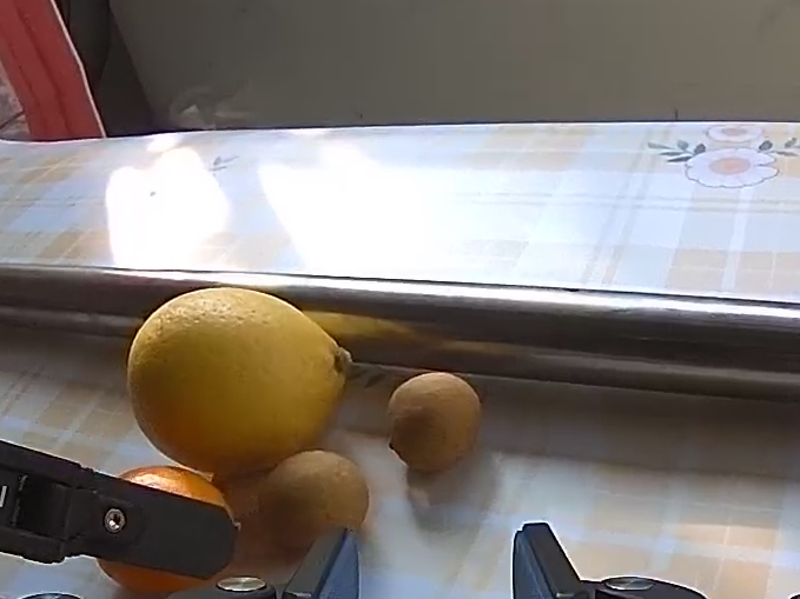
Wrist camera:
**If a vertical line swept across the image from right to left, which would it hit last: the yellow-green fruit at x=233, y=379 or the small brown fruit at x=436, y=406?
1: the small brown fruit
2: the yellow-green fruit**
2: the yellow-green fruit

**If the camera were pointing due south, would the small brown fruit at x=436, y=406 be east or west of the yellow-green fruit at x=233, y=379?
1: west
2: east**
1: west

